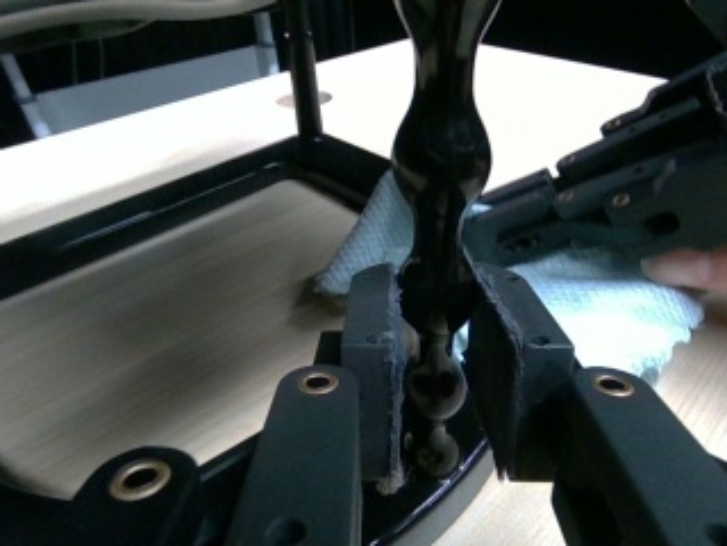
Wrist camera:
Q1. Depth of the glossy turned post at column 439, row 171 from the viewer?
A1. 7.8 cm.

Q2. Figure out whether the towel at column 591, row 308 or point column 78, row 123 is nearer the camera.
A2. The towel at column 591, row 308.

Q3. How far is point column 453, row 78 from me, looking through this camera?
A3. 7.1 cm.

